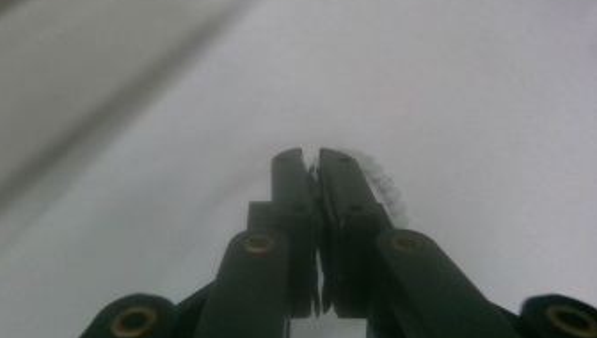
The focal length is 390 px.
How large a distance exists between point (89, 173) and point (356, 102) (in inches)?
4.54

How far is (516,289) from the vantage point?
0.554 feet

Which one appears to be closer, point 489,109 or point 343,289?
point 343,289

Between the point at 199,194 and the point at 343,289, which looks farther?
the point at 199,194

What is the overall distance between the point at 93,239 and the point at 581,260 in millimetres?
206

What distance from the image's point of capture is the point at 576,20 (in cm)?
23.4

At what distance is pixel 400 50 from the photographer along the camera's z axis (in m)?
0.19

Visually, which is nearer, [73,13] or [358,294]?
[358,294]

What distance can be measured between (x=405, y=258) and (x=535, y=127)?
17.2cm

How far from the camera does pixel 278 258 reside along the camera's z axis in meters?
0.06

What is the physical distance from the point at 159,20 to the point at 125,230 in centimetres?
9.3

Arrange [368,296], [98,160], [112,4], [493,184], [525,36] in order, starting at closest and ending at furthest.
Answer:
[368,296]
[98,160]
[112,4]
[493,184]
[525,36]

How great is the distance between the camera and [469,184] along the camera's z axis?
0.588 ft

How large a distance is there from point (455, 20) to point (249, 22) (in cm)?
11.2

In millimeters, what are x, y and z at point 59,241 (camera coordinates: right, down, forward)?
(-83, 25, 129)

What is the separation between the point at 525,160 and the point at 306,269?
0.520ft

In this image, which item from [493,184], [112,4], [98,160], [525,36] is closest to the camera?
[98,160]

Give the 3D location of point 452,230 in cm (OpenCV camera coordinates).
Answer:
(6.5, 2.6, 17.0)

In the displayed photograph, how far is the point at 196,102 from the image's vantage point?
6.21 inches

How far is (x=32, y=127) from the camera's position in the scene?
13.8 cm

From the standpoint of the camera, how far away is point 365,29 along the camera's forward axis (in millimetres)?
192

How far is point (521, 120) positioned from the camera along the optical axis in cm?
19.9

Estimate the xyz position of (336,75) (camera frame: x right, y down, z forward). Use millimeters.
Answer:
(17, -43, 179)
